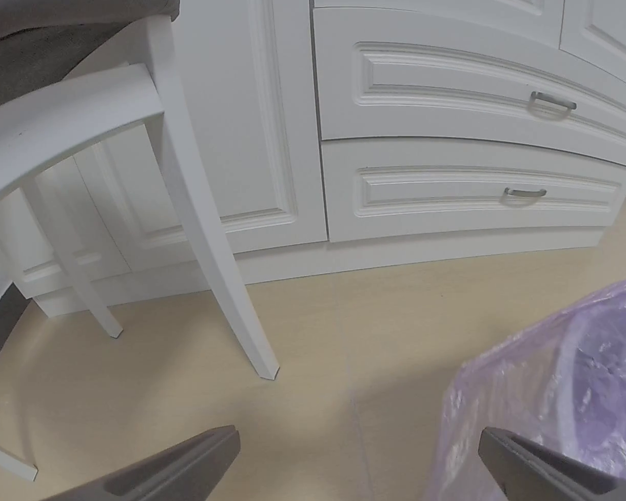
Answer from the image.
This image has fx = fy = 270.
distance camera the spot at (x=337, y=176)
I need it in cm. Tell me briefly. 42.6 cm.
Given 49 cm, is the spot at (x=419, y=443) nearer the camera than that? yes
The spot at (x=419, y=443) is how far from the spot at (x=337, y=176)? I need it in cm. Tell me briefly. Roughly 40.5 cm in a straight line.
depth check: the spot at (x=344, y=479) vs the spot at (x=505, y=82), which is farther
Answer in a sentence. My answer is the spot at (x=505, y=82).
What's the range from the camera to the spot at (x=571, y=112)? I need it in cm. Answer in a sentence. The camera is 32.8 cm from the spot at (x=571, y=112).
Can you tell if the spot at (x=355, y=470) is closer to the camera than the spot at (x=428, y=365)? yes
